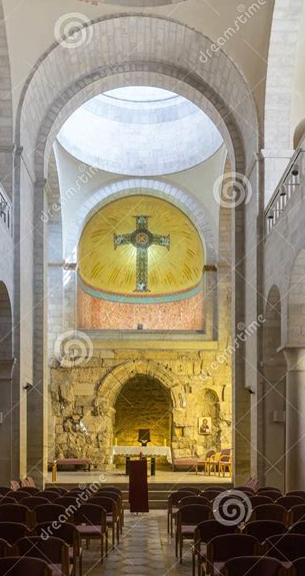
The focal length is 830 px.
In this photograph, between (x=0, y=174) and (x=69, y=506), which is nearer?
(x=69, y=506)

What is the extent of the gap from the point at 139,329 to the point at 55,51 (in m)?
14.0

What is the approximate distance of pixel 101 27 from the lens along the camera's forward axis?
19.5 metres

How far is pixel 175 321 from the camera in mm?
32197

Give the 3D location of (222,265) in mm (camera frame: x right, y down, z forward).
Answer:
(2533, -833, 30149)

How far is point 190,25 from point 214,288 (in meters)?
12.9

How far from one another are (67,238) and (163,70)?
31.9ft

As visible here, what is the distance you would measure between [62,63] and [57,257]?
1095 centimetres

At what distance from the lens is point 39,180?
70.3ft

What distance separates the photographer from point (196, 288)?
1252 inches

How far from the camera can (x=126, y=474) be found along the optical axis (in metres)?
25.4

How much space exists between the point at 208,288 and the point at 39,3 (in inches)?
585

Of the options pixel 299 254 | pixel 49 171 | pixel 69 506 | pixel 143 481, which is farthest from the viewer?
pixel 49 171

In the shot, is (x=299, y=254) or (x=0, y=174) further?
(x=0, y=174)

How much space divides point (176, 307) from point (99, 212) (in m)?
4.76

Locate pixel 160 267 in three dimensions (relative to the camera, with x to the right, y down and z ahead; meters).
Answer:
(0.31, -0.82, 32.59)

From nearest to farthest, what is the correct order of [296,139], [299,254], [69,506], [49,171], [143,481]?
[69,506] → [299,254] → [143,481] → [296,139] → [49,171]

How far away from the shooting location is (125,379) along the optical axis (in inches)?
1161

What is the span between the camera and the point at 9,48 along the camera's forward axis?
17591 mm

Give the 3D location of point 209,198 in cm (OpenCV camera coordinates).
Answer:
(206, -325, 3002)

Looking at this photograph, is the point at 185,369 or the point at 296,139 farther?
the point at 185,369

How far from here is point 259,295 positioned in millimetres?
19500

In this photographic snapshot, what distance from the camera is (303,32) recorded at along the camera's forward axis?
18379 millimetres
